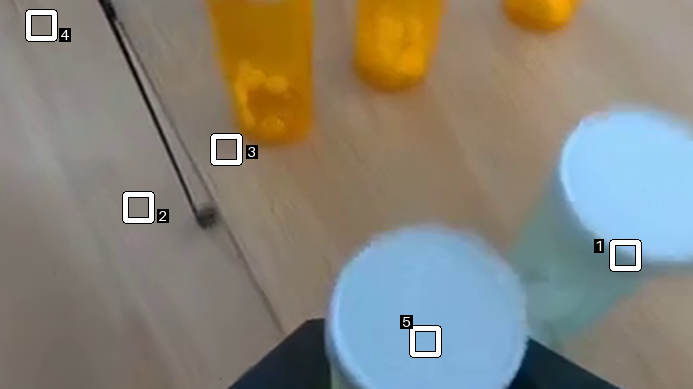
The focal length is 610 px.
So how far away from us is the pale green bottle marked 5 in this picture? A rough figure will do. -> Around 3 in.
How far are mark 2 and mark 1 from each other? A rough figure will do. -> Around 11 in.
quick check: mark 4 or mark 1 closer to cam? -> Mark 1.
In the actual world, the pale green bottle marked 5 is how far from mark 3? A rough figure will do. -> Around 4 in.
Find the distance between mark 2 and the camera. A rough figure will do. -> Around 13 in.
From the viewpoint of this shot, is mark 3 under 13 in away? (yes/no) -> Yes.
